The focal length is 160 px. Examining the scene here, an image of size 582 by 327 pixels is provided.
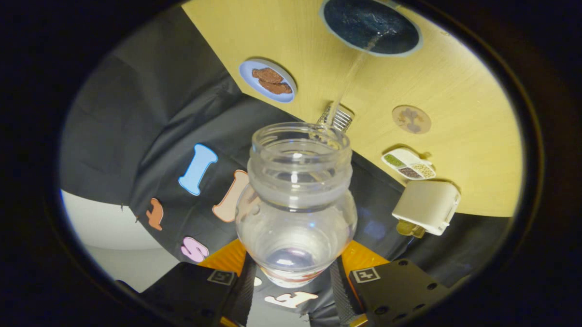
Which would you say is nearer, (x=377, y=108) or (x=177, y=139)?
(x=377, y=108)

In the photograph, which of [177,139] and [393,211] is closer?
[393,211]

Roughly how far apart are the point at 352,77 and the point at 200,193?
885 millimetres

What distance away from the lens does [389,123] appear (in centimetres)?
33.6

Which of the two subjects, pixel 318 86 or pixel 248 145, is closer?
pixel 318 86

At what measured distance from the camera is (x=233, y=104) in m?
0.749

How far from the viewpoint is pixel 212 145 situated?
756 millimetres

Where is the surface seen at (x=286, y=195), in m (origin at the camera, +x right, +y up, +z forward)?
(-0.002, -0.016, 0.069)

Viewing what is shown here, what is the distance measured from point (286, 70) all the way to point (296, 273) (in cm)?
47.1

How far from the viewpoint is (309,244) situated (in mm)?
73

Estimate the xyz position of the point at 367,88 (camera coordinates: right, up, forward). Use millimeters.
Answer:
(160, 187, 274)

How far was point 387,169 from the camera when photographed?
0.569 metres

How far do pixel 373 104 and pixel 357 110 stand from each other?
0.066m

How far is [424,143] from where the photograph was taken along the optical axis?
11.55 inches

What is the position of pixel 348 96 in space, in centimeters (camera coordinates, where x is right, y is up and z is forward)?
(14.0, 19.3, 34.1)

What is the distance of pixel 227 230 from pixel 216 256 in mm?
773

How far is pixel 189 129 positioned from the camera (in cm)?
76.4

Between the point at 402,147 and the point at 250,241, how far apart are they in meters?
0.459

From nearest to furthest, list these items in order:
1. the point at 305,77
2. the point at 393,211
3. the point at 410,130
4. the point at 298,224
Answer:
the point at 298,224
the point at 410,130
the point at 305,77
the point at 393,211

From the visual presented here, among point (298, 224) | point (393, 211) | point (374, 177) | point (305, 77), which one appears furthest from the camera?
point (374, 177)

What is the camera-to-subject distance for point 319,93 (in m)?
0.403

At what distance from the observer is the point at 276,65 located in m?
0.341

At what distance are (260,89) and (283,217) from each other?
0.549 meters
